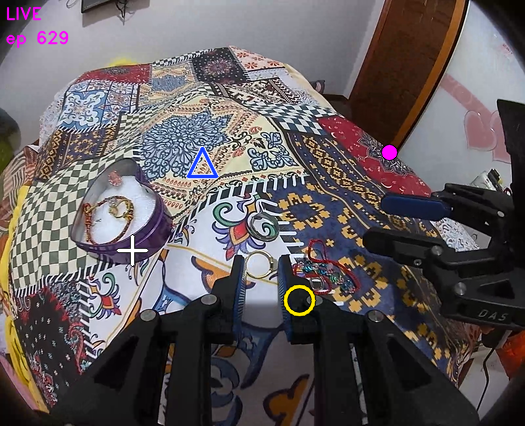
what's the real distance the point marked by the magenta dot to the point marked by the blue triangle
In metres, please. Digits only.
0.289
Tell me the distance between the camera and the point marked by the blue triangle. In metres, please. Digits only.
0.198
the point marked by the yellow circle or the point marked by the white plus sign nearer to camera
point marked by the yellow circle
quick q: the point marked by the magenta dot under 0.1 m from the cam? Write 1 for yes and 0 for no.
0
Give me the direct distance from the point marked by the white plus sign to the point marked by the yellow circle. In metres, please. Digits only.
0.131
